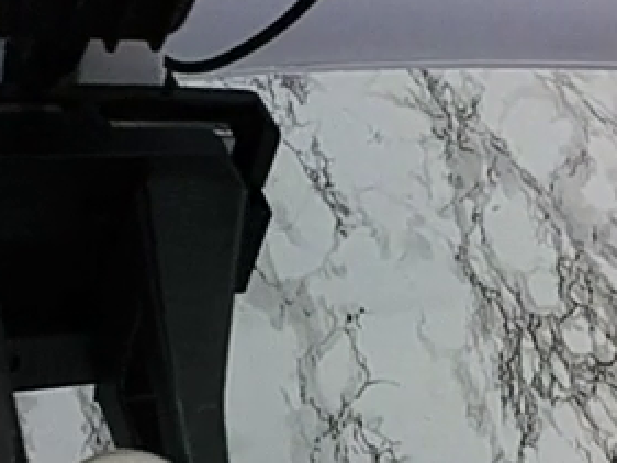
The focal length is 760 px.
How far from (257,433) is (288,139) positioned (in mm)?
245

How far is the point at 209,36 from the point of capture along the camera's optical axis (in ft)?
2.154

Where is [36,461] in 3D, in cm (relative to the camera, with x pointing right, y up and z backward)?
(-15.0, -12.3, -38.3)

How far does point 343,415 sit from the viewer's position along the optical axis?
423 millimetres

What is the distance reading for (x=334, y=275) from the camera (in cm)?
49.1

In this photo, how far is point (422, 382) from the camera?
0.442 metres

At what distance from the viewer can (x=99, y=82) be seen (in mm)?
153

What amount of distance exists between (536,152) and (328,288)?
0.232m

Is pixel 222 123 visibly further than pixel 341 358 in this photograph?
No

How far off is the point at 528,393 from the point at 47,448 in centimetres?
28.7

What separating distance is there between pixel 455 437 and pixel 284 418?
100mm

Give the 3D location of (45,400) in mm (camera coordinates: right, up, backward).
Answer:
(-152, -94, -408)

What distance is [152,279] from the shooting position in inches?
4.92

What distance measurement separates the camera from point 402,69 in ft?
2.146

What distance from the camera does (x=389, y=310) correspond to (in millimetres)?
476

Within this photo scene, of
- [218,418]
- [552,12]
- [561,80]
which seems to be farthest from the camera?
[552,12]

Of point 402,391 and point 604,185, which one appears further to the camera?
point 604,185

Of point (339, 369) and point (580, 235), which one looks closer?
point (339, 369)

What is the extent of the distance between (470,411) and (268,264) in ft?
0.523

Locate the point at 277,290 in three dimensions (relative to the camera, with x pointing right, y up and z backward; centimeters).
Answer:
(-1.9, -3.7, -47.7)

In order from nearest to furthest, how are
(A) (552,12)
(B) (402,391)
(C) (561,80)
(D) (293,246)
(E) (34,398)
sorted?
(E) (34,398) < (B) (402,391) < (D) (293,246) < (C) (561,80) < (A) (552,12)

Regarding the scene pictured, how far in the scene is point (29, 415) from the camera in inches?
15.74

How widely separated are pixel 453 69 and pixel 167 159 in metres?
0.563
